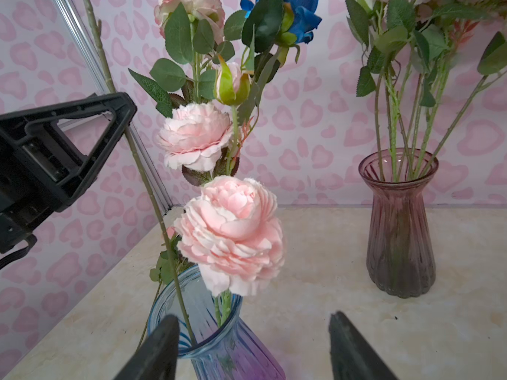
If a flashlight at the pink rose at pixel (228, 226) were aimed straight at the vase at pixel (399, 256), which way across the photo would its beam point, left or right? right
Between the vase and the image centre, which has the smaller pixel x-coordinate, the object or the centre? the centre
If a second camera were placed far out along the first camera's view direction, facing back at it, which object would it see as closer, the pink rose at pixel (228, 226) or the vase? the vase
